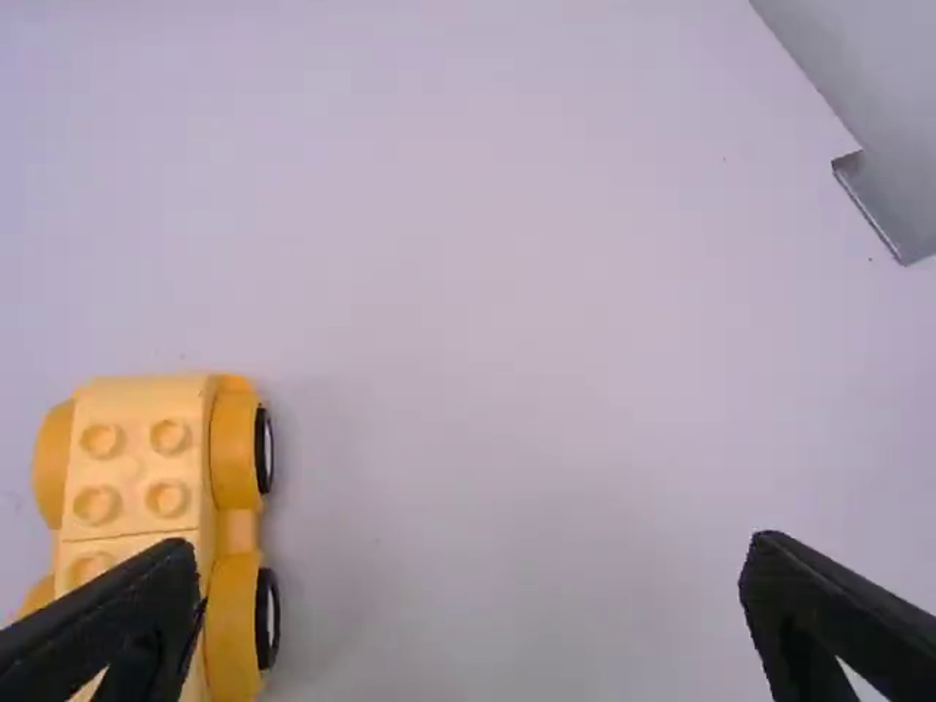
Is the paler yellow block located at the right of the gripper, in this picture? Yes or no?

No

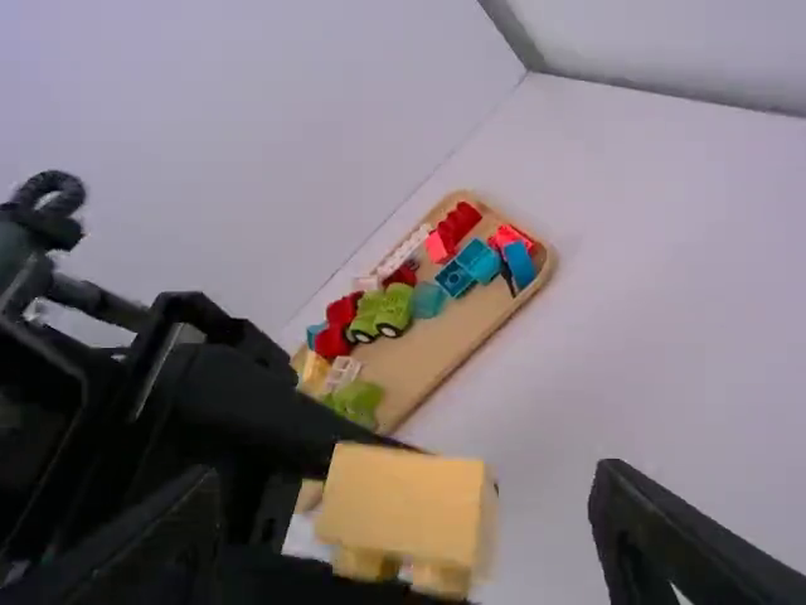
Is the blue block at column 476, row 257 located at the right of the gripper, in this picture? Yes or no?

Yes

